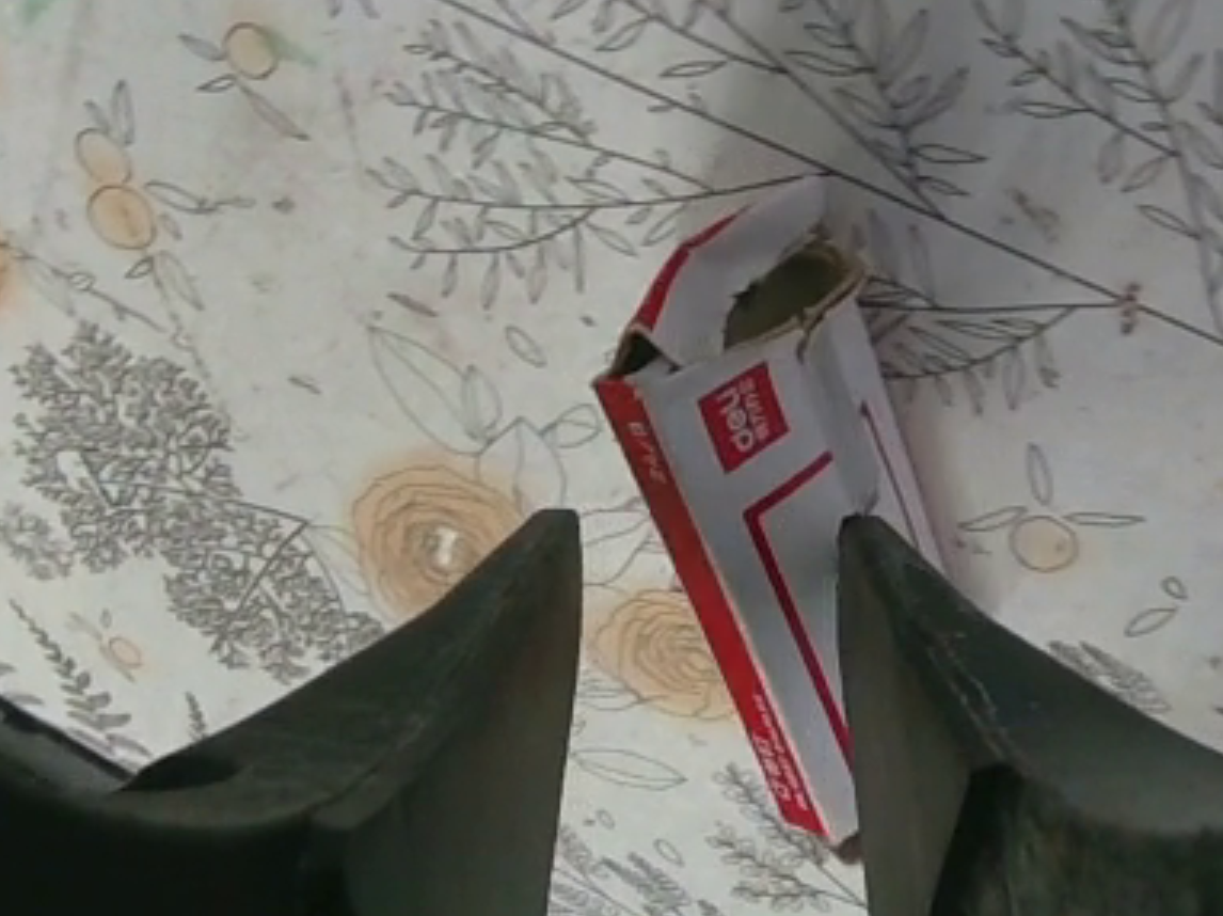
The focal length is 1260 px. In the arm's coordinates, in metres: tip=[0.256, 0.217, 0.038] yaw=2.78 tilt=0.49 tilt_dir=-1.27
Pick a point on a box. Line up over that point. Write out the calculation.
Box: pixel (741, 392)
Going straight down, the gripper lands at: (706, 539)
Error right in the image ≈ 0.003 m
Error up in the image ≈ 0.018 m
Image right, in the arm's axes = (cos(yaw), sin(yaw)) = (cos(2.78), sin(2.78)) = (-0.935, 0.354)
Image up, in the arm's axes = (-sin(yaw), cos(yaw)) = (-0.354, -0.935)
Move = error right × image right + error up × image up = 0.003 × (-0.935, 0.354) + 0.018 × (-0.354, -0.935) = (-0.009, -0.016) m
Goal = tip + move = (0.256, 0.217) + (-0.009, -0.016) = (0.247, 0.201) m
Length of the move = √((-0.009)² + (-0.016)²) = 0.018 m
Lined up to begin with (within 0.02 m)? 0.018 < 0.02, so yes
